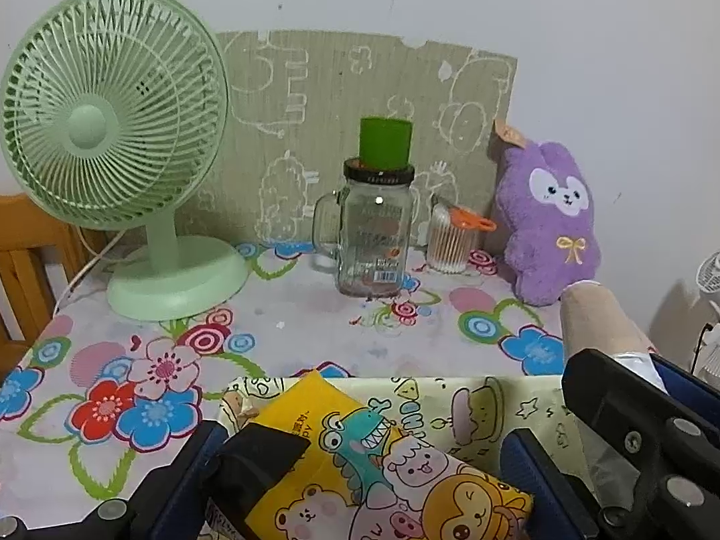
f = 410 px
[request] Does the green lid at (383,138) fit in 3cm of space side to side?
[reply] no
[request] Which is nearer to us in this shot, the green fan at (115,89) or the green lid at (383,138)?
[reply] The green fan, it seems.
